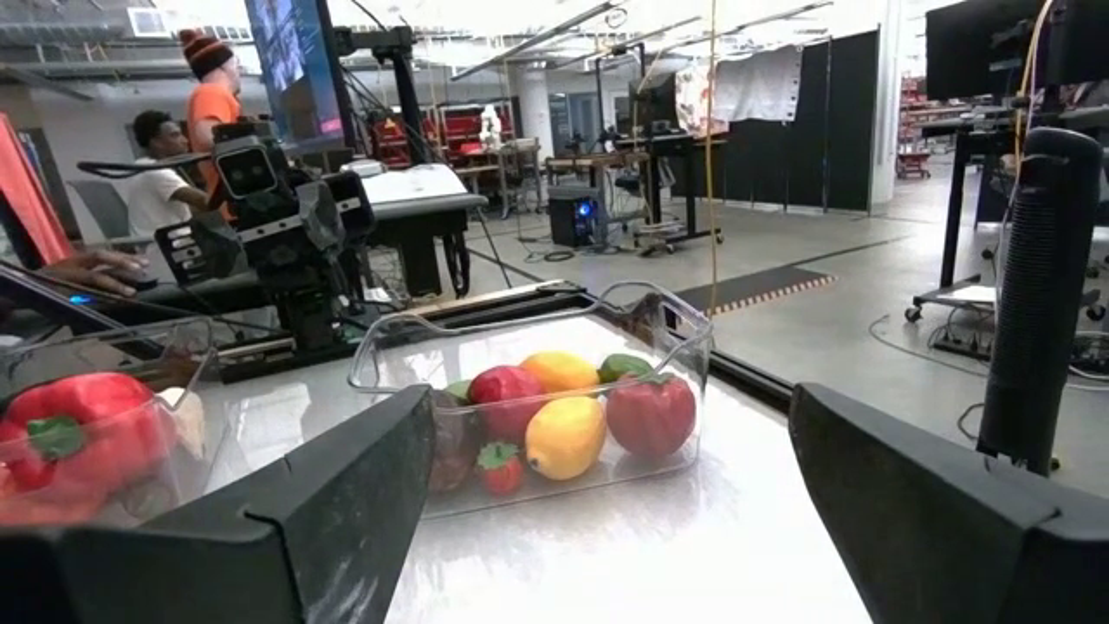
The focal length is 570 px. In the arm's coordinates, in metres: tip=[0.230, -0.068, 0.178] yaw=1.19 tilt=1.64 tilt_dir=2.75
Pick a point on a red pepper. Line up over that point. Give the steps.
Red pepper: at (87, 430)
Going straight down, the gripper lands: below the picture
Offset right in the picture ≈ -0.315 m
Offset up in the picture ≈ 0.213 m
Picture right, in the arm's axes = (cos(yaw), sin(yaw)) = (cos(1.19), sin(1.19)) = (0.372, 0.928)
Picture up, in the arm's axes = (-sin(yaw), cos(yaw)) = (-0.928, 0.372)
Move = offset right × picture right + offset up × picture up = -0.315 × (0.372, 0.928) + 0.213 × (-0.928, 0.372) = (-0.315, -0.213) m
Goal = tip + move = (0.230, -0.068) + (-0.315, -0.213) = (-0.085, -0.281) m
Distance to move = √((-0.315)² + (-0.213)²) = 0.380 m
Lined up before the move (within 0.02 m)? 0.380 ≥ 0.02, so no
